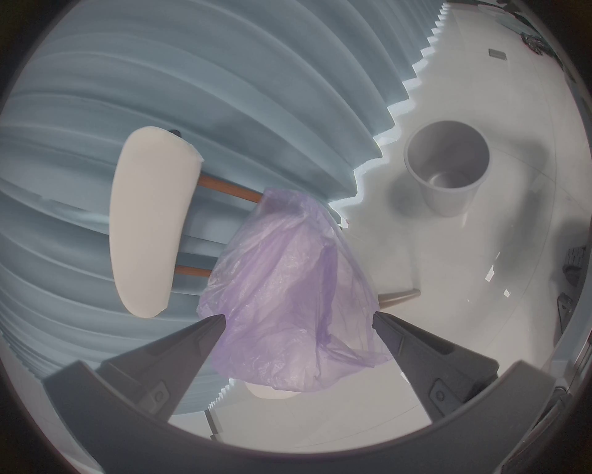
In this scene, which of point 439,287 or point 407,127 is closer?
point 439,287

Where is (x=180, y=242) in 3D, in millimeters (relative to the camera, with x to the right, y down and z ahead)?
(-358, 16, 429)

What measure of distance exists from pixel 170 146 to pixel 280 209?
9.35 inches

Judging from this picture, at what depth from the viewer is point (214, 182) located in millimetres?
342

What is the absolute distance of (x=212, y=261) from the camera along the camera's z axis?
50.9 centimetres

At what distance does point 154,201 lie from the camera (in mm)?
254

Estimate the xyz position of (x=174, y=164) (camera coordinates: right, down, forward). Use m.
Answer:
(-0.214, -0.129, 0.223)

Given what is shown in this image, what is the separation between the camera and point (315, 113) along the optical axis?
0.429 metres

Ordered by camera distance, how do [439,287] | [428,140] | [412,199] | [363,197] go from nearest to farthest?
[428,140] < [439,287] < [412,199] < [363,197]

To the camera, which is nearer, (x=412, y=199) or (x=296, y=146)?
(x=296, y=146)

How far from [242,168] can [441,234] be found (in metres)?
0.666

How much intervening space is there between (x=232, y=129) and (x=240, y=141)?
0.046 meters

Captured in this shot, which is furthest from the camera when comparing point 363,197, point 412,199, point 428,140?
point 363,197

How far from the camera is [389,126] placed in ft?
1.808

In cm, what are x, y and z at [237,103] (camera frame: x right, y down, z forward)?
(-13.6, -31.2, 29.1)

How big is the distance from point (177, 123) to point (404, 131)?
34.58 inches

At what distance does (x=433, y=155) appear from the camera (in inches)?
14.04

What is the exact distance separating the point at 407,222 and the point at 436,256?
0.163 meters

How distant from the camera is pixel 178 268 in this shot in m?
0.425

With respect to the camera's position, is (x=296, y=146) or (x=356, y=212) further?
(x=356, y=212)

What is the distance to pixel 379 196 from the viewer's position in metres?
0.628

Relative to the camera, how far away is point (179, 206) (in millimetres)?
303

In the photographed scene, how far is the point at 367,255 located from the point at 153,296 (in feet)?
2.443
